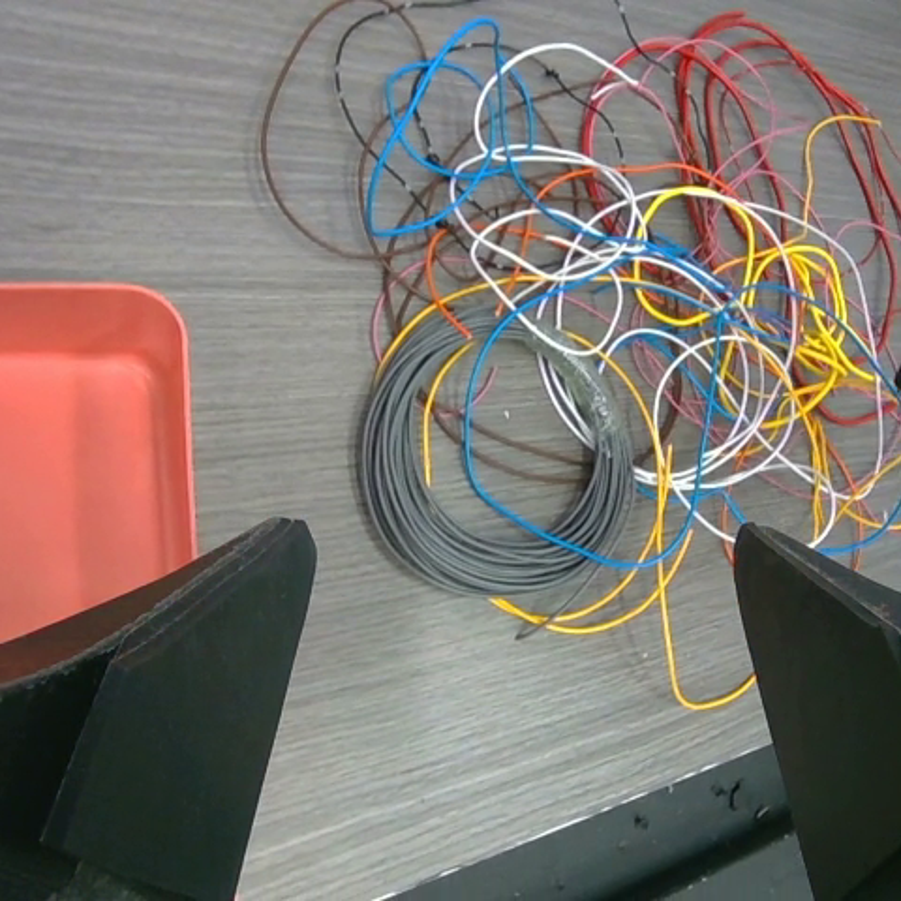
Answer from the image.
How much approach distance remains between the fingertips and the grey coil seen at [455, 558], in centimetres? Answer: It's 7.0 cm.
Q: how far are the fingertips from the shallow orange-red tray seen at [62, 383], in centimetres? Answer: 18.1 cm.
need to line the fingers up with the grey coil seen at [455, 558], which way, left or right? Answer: For the grey coil seen at [455, 558], it's left.
